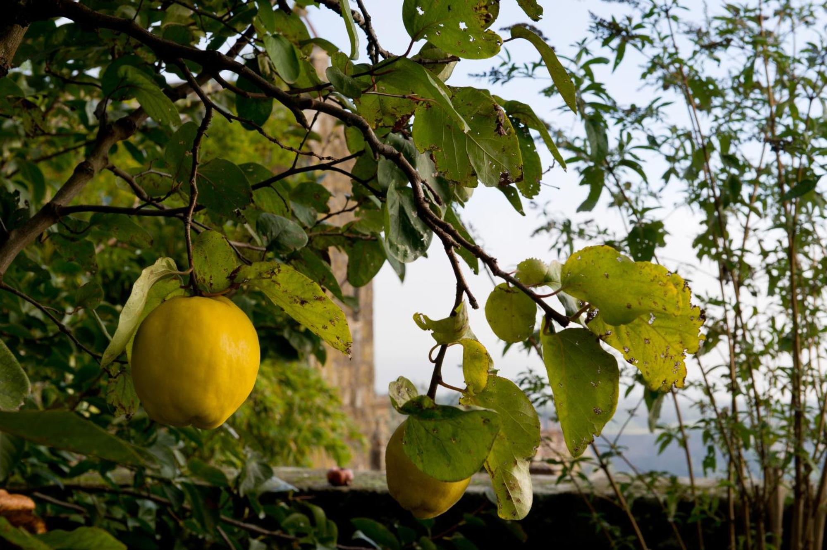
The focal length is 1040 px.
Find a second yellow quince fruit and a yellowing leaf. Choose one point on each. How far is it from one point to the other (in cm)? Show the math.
Second yellow quince fruit: at (194, 361), depth ≈ 64.9 cm
Yellowing leaf: at (509, 445), depth ≈ 68.9 cm
Offset in the image plane ≈ 21.0 cm
Depth offset = 68.9 − 64.9 = 4.0 cm
Straight-line distance = √(offset in the image plane² + depth offset²) = √(21.0² + 4.0²) = 21.4 cm
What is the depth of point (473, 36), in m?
0.705
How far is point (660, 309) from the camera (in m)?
0.648
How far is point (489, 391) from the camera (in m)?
0.688
